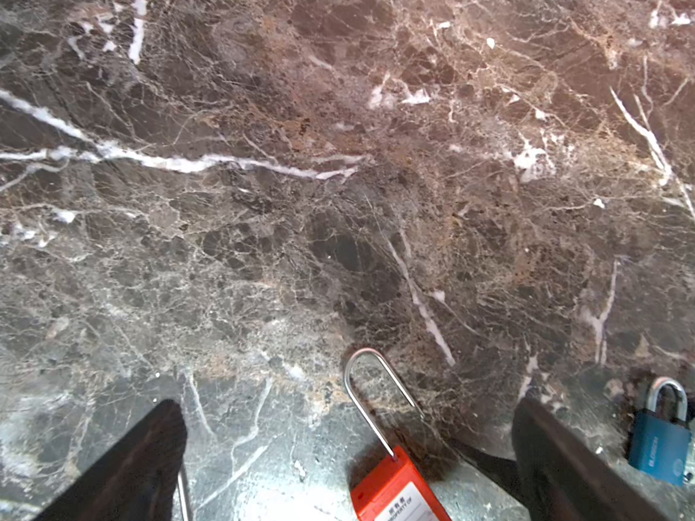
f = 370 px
Operator: Wiping the photo from its left edge toward its right edge, which gets reached sooner, the blue padlock at column 660, row 441 or the shackle at column 364, row 351?
Robot: the shackle
Operator: What sign is the blue padlock at column 660, row 441's horizontal offset from centre if rightward counts as positive, positive or negative?
Robot: positive
